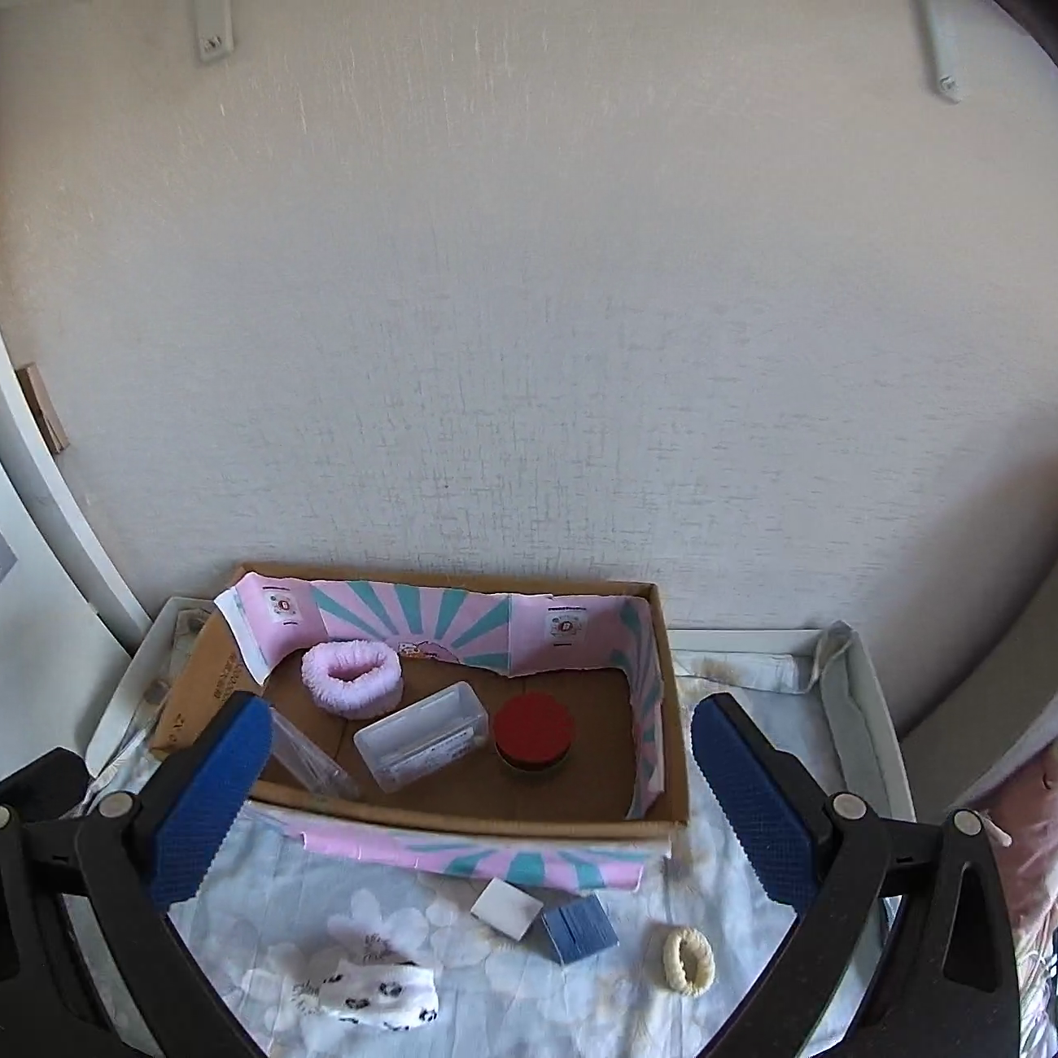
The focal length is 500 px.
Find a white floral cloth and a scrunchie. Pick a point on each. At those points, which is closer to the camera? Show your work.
White floral cloth: pixel (272, 924), depth ≈ 24.7 cm
Scrunchie: pixel (353, 677), depth ≈ 35.6 cm
Comparison: 24.7 < 35.6
Closer: white floral cloth
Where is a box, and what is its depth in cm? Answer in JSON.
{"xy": [498, 824], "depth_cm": 21.3}
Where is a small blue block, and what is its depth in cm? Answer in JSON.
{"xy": [579, 931], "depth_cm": 21.6}
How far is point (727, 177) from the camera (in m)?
0.158
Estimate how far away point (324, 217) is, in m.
0.196
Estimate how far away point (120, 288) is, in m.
0.219
